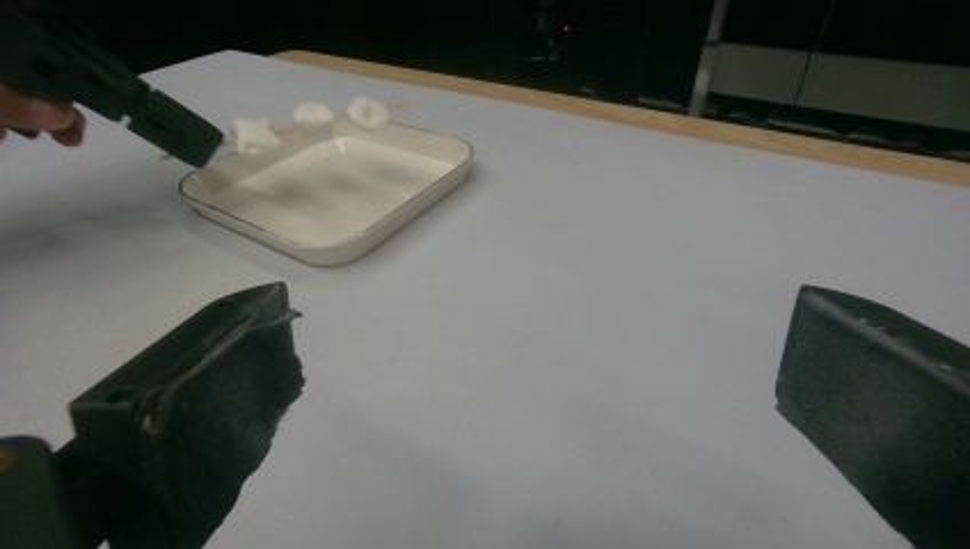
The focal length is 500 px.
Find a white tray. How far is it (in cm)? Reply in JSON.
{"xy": [319, 197], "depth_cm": 32.3}
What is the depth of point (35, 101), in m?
0.227
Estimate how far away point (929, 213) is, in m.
0.288
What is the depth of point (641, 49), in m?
1.628
